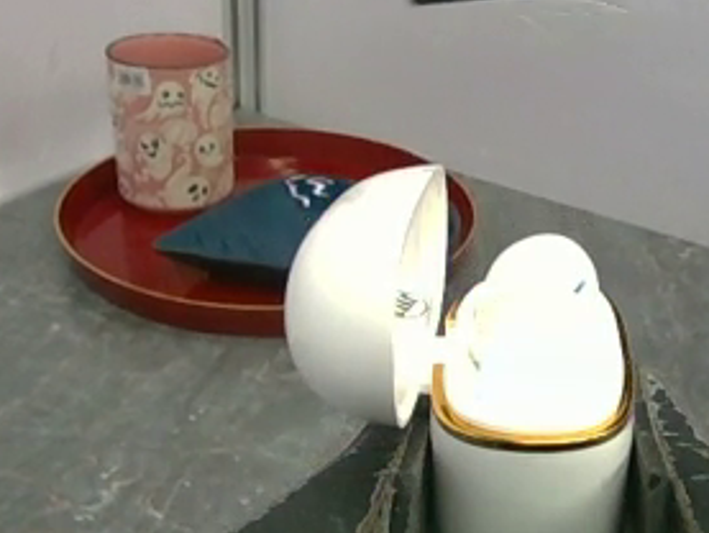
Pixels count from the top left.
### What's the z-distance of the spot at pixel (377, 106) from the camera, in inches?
~38.5 inches

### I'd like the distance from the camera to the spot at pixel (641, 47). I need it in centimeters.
~80.1 centimeters

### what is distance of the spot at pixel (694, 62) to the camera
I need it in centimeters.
~77.9 centimeters

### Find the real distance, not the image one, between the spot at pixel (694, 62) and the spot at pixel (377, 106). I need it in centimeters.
~32.0 centimeters

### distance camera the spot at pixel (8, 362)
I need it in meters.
~0.638 meters

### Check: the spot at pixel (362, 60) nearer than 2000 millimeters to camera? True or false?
true

